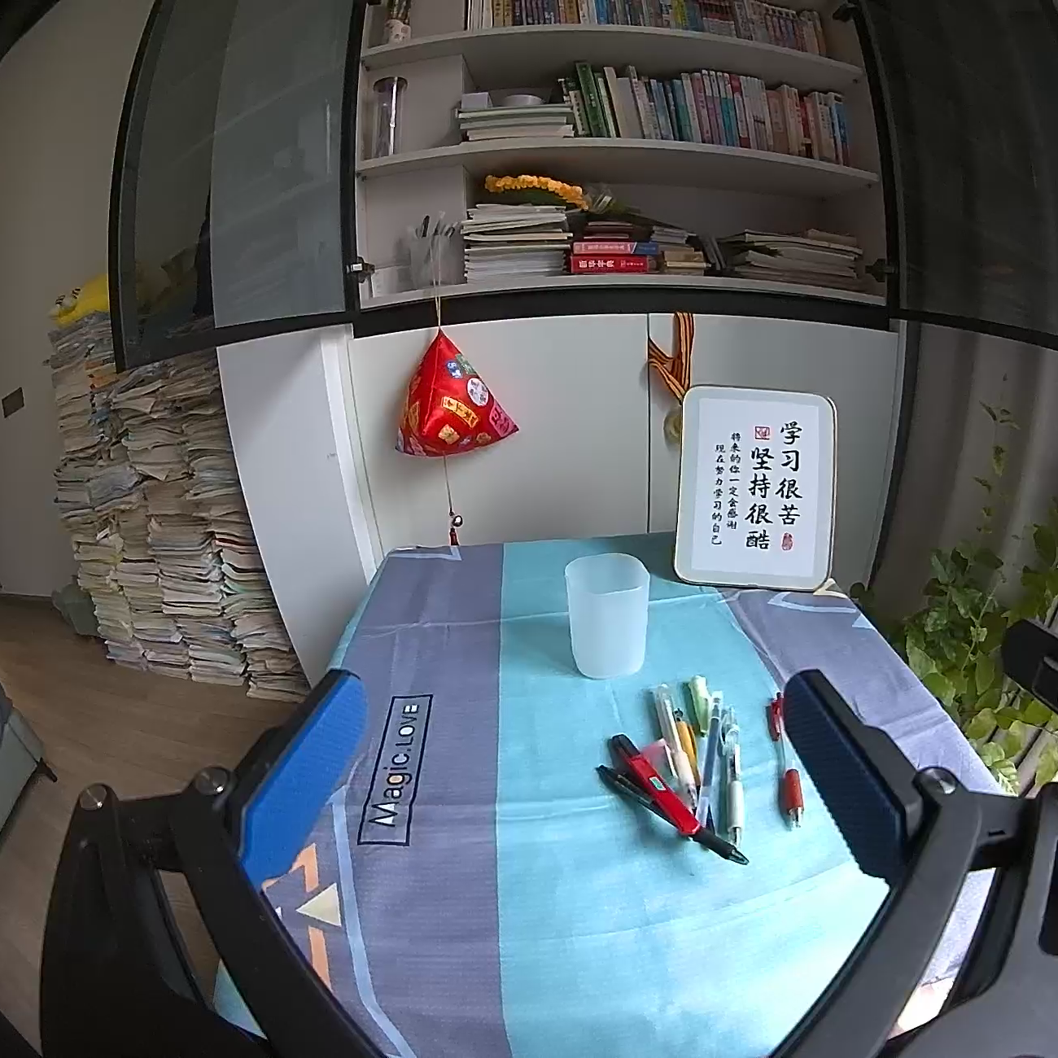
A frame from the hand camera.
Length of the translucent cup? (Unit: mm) 114 millimeters
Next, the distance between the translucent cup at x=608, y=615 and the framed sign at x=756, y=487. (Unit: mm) 267 millimeters
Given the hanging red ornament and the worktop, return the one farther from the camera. the hanging red ornament
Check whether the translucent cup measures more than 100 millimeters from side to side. no
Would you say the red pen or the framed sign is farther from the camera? the framed sign
